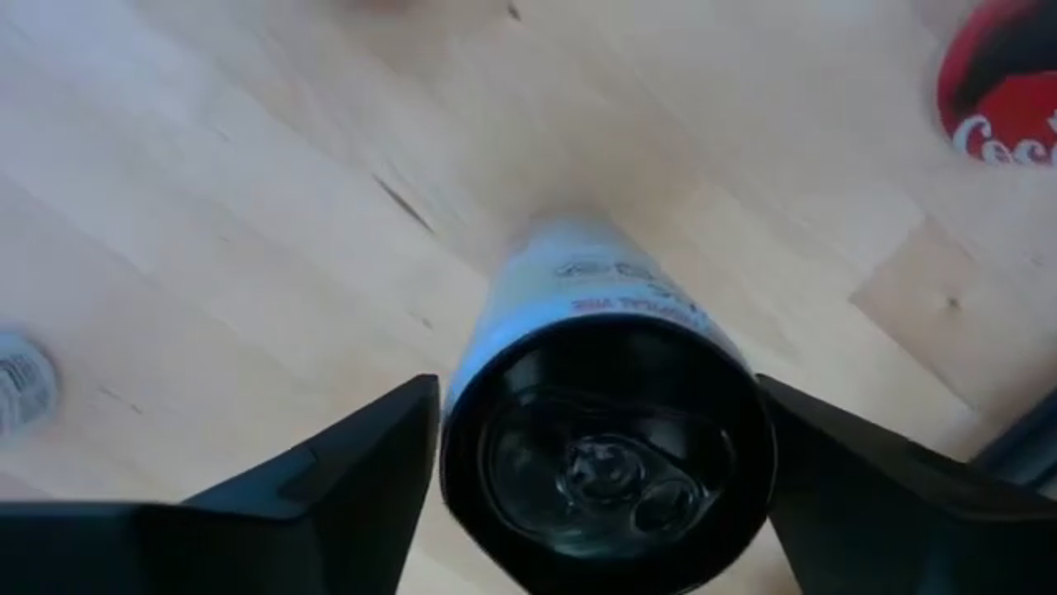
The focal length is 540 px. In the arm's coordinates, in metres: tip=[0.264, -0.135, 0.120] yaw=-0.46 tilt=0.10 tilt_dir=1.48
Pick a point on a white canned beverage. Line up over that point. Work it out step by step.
White canned beverage: pixel (577, 291)
Going straight down, the gripper lands at: (582, 396)
Offset right in the picture ≈ -0.002 m
Offset up in the picture ≈ 0.025 m
Picture right, in the arm's axes = (cos(yaw), sin(yaw)) = (cos(-0.46), sin(-0.46)) = (0.896, -0.444)
Picture up, in the arm's axes = (-sin(yaw), cos(yaw)) = (0.444, 0.896)
Move = offset right × picture right + offset up × picture up = -0.002 × (0.896, -0.444) + 0.025 × (0.444, 0.896) = (0.009, 0.023) m
Target = tip + move = (0.264, -0.135) + (0.009, 0.023) = (0.273, -0.112) m
Distance to move = √(0.009² + 0.023²) = 0.025 m
Lined up before moving (within 0.02 m)? 0.025 ≥ 0.02, so no
